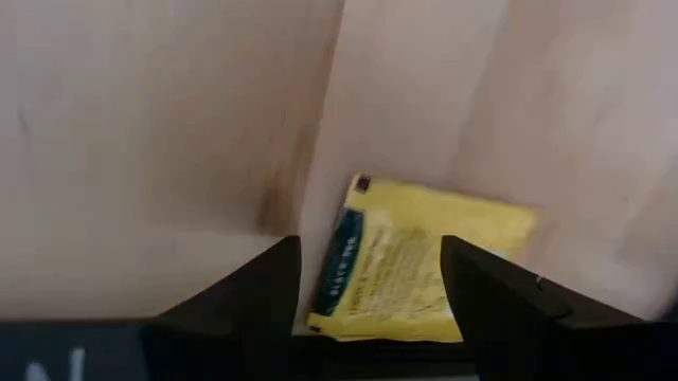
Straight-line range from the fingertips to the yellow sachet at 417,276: 31 mm.
